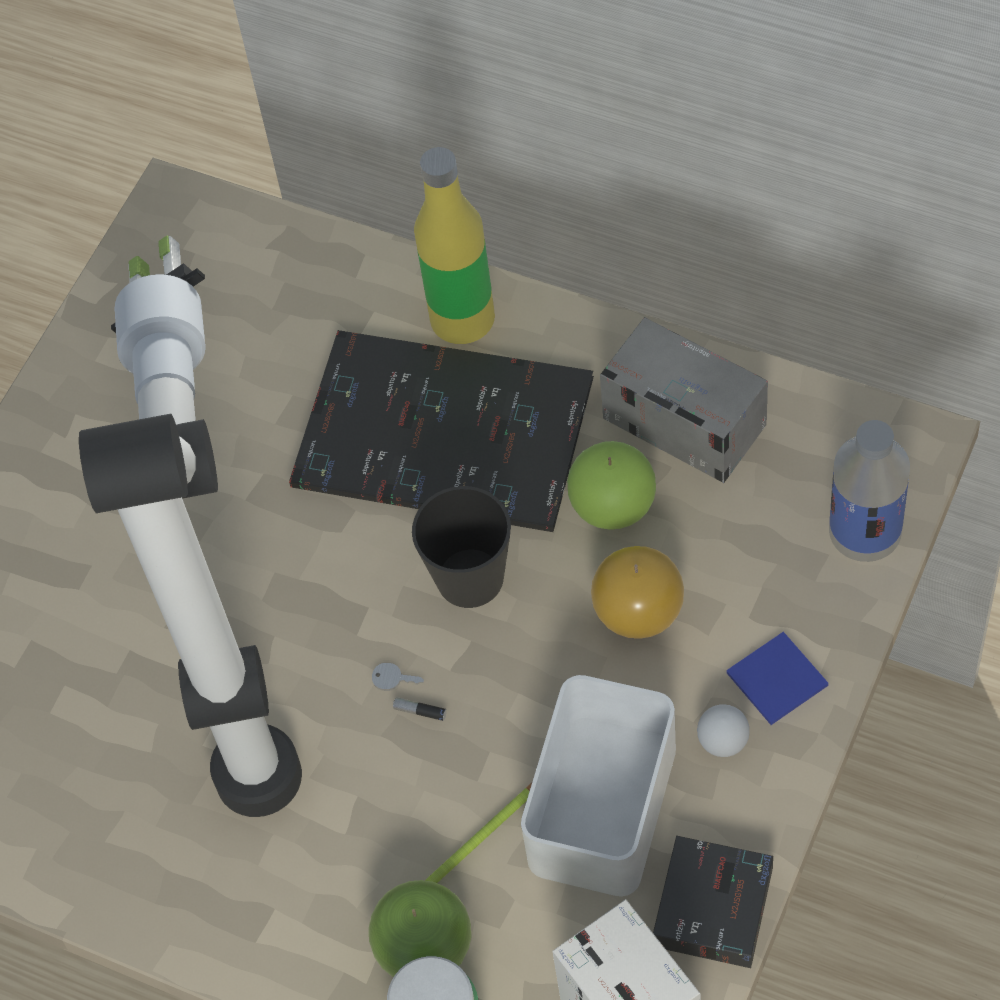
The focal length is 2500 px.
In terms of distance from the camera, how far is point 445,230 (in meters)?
2.139

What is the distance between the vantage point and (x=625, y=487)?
211.1 centimetres

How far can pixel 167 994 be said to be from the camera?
9.645 feet

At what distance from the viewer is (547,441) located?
86.77 inches

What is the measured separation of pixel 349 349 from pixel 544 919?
1.883ft

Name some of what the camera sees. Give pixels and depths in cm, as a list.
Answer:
- cup [464, 543]: 215.5 cm
- bin [599, 785]: 204.3 cm

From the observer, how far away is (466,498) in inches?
82.93

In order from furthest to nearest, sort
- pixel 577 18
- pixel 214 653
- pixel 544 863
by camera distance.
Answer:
pixel 577 18, pixel 544 863, pixel 214 653

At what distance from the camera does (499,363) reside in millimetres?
2249

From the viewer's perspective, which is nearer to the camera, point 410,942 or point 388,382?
point 410,942

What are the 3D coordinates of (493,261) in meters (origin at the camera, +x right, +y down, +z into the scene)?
(-0.007, -0.258, 2.698)

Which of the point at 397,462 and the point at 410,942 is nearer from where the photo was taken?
the point at 410,942

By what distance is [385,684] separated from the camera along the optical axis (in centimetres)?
210.3

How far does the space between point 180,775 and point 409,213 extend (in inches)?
32.66

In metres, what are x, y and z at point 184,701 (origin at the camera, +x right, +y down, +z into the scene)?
(-0.240, 0.153, 1.895)

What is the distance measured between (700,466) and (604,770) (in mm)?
298

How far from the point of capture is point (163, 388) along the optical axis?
6.147ft

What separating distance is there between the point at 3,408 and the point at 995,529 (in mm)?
1097
